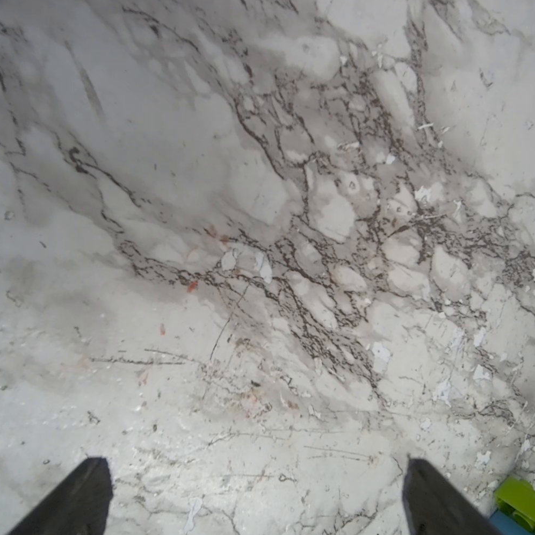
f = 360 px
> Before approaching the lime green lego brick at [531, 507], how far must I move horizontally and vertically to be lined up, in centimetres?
right 19.1 cm, then down 15.9 cm
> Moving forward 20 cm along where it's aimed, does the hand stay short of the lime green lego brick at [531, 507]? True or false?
false
